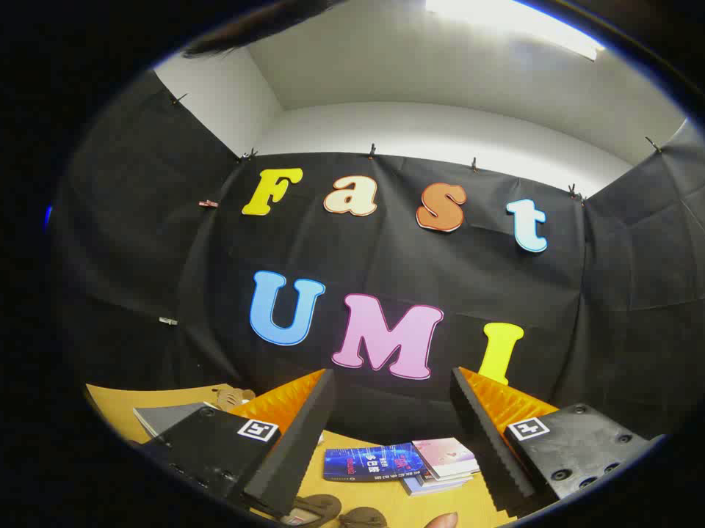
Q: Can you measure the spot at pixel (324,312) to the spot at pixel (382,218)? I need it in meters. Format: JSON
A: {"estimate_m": 0.497}
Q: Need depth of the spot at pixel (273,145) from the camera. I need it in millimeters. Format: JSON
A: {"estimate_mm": 1791}
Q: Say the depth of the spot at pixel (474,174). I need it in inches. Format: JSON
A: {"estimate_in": 39.4}
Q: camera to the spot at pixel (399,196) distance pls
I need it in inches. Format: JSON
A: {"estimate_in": 40.4}
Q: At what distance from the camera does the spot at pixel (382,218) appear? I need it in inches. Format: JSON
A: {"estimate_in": 39.3}
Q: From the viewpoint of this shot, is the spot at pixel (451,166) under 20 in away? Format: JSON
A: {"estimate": false}
